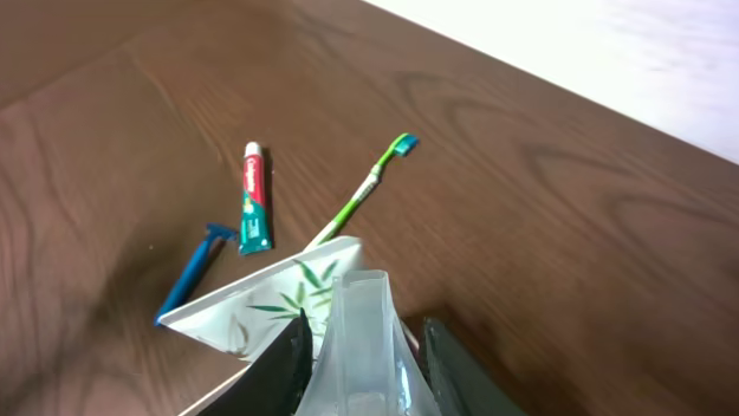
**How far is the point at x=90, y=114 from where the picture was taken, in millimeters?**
approximately 599 millimeters

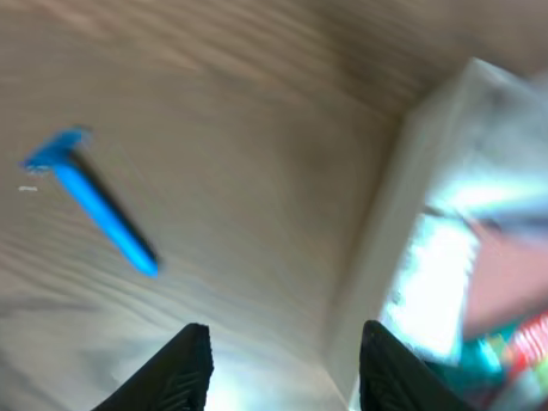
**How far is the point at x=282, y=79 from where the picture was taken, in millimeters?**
approximately 290 millimeters

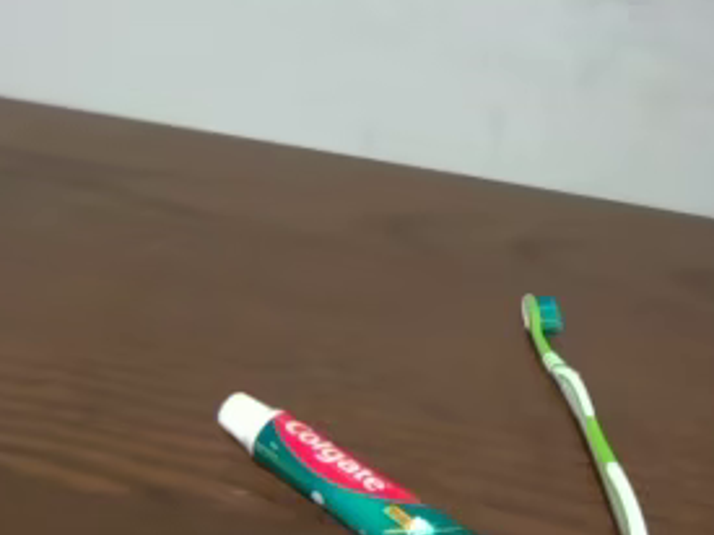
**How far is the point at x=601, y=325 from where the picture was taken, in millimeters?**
approximately 460 millimeters

